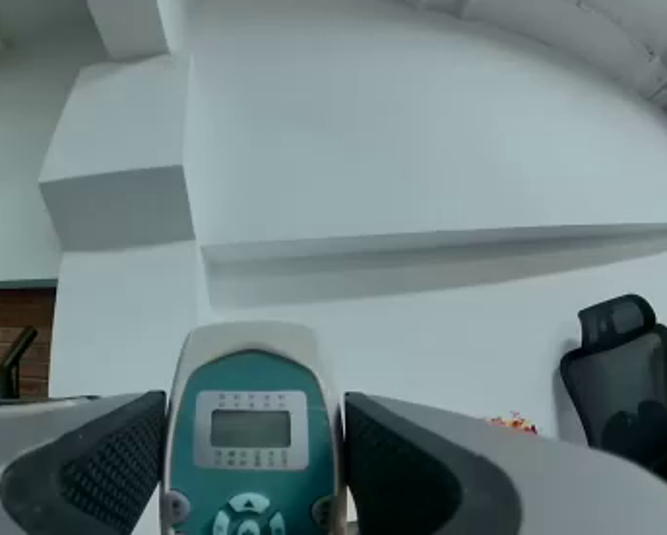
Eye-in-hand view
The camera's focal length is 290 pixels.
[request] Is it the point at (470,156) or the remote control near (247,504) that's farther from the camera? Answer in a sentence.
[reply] The point at (470,156) lies farther out.
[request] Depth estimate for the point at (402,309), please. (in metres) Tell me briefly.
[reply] About 0.977m from the camera.
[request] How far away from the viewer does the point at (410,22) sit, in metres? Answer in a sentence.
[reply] Its depth is about 1.386m.
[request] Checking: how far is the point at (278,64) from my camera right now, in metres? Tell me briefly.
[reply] Close to 1.031m.
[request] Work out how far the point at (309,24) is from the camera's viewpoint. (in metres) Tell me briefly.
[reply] Around 1.193m.
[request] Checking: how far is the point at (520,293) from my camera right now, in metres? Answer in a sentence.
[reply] It's 1.113m away.
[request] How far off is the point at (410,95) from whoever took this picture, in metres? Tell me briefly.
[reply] Looks like 1.116m.
